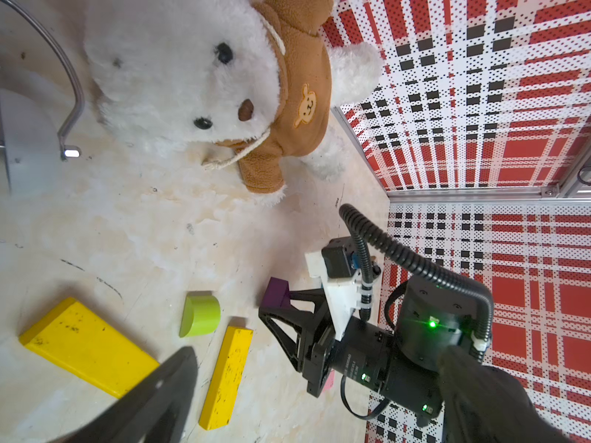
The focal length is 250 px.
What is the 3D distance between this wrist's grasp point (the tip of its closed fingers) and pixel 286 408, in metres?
0.35

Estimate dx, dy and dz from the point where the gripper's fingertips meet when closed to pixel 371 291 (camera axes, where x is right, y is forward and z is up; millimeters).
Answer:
(68, 151, -17)

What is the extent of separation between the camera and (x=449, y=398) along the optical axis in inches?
3.26

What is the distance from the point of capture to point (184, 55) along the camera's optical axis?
0.15 meters

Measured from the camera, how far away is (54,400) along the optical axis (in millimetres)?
177

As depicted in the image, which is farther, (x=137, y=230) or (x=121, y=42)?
(x=137, y=230)

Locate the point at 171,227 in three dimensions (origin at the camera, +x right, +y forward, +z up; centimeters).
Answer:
(-10.9, 23.4, -0.5)

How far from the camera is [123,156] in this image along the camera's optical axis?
0.20 meters

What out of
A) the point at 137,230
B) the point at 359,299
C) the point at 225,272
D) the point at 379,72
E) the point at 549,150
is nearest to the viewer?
the point at 137,230

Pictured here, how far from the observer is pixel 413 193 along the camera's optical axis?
31.75 inches

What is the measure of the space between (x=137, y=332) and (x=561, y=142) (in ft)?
2.48

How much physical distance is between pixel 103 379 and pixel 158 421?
141mm

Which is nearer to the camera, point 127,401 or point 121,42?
point 127,401

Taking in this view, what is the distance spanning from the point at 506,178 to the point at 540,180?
0.07 meters

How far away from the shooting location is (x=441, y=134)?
54.8 cm

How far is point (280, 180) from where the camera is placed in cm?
28.0

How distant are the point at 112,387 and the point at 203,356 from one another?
0.09m

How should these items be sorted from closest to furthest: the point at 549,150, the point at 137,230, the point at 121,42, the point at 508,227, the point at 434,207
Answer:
the point at 121,42, the point at 137,230, the point at 549,150, the point at 508,227, the point at 434,207

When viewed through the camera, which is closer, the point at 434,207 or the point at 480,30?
the point at 480,30

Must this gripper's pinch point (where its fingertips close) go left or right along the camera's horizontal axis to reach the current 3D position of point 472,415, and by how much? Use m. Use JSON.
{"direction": "right", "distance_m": 0.047}

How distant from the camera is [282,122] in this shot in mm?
236

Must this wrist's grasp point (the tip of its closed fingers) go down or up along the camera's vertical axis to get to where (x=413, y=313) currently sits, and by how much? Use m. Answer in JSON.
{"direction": "down", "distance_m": 0.028}

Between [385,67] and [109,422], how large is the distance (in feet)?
1.70

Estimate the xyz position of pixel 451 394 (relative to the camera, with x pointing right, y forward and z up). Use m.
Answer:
(0.054, 0.081, -0.056)

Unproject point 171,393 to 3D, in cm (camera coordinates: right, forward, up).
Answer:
(-4.0, 8.6, -5.3)

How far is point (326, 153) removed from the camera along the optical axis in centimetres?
33.9
